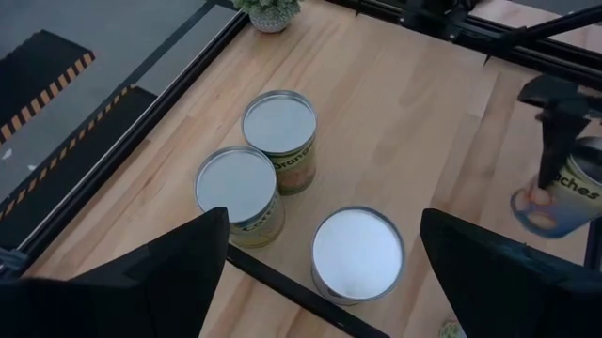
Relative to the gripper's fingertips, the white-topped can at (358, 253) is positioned 0.03 m right, 0.08 m down and 0.09 m forward.
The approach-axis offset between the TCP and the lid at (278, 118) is 0.18 m.
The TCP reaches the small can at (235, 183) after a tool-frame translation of 0.07 m left, 0.04 m down and 0.13 m forward.
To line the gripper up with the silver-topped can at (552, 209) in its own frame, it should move 0.25 m right and 0.09 m down.
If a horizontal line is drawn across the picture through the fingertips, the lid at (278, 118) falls above it.
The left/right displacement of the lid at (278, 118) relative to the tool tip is 0.03 m left.
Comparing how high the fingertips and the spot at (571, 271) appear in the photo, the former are higher.
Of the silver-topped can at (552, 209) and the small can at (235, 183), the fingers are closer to the small can.
